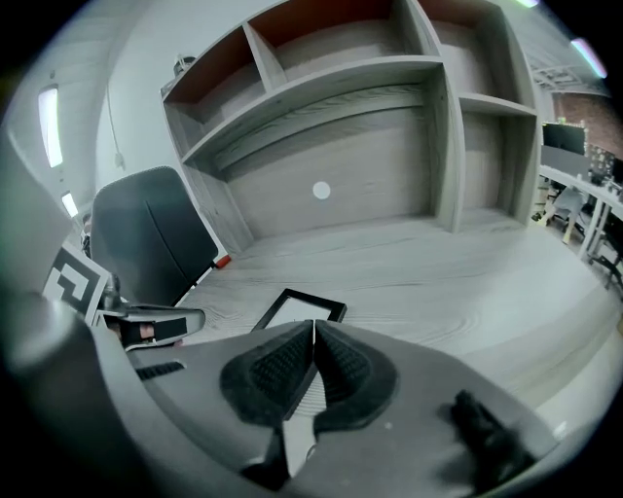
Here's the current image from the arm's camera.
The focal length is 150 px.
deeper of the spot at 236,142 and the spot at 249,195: the spot at 249,195
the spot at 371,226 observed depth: 38 cm
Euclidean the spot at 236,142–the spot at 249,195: 17 cm
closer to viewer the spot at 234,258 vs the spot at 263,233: the spot at 234,258
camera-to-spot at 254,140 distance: 33 cm
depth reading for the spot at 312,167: 36 cm
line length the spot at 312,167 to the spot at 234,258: 37 cm
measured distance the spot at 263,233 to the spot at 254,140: 31 cm
